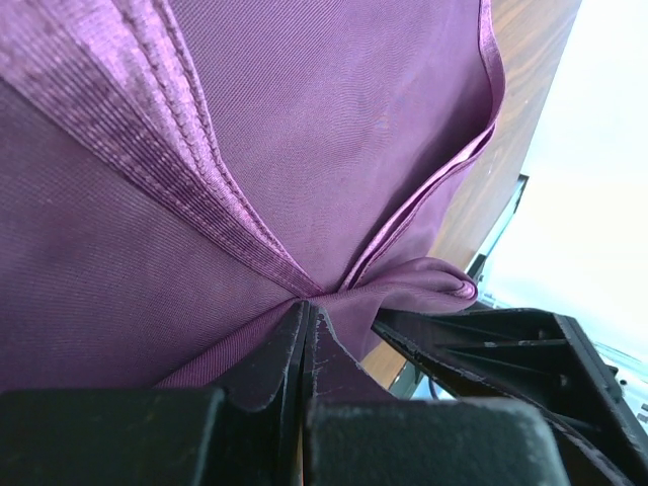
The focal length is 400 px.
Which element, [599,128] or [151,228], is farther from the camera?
[599,128]

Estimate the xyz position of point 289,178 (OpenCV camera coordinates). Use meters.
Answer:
(-0.012, -0.019, 0.113)

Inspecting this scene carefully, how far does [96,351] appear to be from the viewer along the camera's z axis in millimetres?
79

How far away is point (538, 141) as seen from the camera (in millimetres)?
608

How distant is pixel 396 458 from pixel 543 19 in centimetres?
38.4

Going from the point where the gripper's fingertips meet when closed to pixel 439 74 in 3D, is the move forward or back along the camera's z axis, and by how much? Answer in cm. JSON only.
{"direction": "forward", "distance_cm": 2.6}

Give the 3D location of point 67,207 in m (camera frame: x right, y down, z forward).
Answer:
(-0.043, -0.006, 0.063)

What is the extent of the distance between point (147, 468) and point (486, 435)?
0.032 metres

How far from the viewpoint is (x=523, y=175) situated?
0.656 metres

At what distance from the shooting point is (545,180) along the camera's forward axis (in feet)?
2.092

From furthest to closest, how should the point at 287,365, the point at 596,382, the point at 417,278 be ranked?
the point at 417,278 > the point at 596,382 > the point at 287,365

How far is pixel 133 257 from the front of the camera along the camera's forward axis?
7.8 centimetres

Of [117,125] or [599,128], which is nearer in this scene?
[117,125]

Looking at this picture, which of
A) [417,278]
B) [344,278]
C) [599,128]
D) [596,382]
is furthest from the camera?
[599,128]

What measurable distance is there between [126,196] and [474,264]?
529 millimetres

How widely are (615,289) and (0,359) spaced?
814mm

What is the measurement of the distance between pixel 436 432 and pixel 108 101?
63mm

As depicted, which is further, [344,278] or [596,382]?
[344,278]

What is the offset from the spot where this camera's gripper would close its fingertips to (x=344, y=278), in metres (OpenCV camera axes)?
(0.014, -0.010, 0.027)

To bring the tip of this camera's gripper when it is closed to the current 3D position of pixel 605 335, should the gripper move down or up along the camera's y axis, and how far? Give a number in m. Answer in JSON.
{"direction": "down", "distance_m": 0.142}

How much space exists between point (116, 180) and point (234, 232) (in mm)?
35

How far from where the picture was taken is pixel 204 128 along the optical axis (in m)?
0.078

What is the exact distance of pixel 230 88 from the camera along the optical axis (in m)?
0.083

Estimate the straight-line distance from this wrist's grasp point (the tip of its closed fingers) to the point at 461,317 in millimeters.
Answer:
75

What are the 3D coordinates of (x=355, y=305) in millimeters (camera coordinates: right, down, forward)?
(11, 25, 171)

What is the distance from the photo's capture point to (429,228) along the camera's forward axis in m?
0.236

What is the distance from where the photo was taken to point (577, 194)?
0.619 metres
